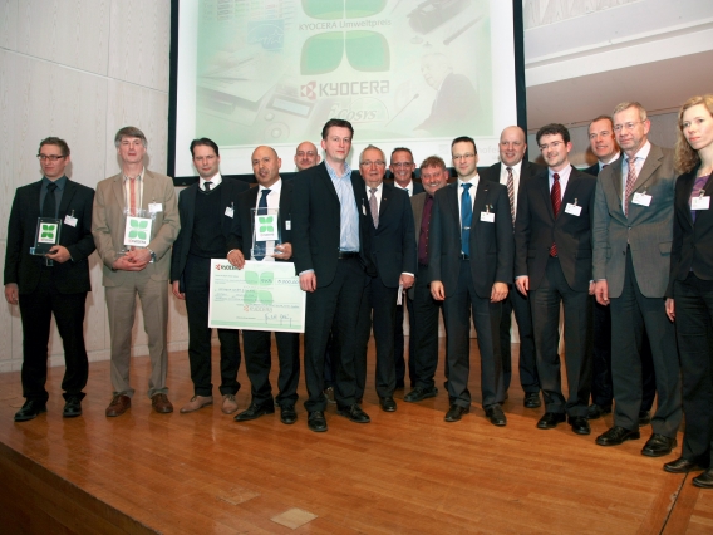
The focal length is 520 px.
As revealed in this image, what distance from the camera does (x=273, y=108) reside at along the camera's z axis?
5.53 meters

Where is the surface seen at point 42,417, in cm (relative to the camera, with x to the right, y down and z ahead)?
(-191, 91, 324)

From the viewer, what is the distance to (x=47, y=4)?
5.08 meters

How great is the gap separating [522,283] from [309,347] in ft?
4.10

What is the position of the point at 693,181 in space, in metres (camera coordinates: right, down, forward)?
(1.44, -0.37, 2.18)

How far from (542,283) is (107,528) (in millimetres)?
2317

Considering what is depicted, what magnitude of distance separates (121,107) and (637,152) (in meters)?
5.05

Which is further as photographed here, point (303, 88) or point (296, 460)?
point (303, 88)

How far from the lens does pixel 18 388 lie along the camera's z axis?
4095mm

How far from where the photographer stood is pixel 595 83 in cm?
509

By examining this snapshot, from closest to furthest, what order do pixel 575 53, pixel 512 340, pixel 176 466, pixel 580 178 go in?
1. pixel 176 466
2. pixel 580 178
3. pixel 575 53
4. pixel 512 340

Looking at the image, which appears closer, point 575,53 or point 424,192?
point 424,192

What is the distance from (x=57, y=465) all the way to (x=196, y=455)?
61 centimetres

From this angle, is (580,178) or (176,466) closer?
(176,466)

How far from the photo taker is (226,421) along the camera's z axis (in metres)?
3.08

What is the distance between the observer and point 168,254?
3.45 meters

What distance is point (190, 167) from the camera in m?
5.71

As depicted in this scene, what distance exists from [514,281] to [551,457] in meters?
1.06

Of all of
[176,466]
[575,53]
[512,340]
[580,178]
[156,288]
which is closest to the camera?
[176,466]

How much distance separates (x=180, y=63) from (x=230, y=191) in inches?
128

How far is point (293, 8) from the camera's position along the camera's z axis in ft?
18.0

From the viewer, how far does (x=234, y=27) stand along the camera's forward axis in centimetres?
566

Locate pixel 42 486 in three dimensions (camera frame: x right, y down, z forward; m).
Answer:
(-1.42, 0.99, 2.41)
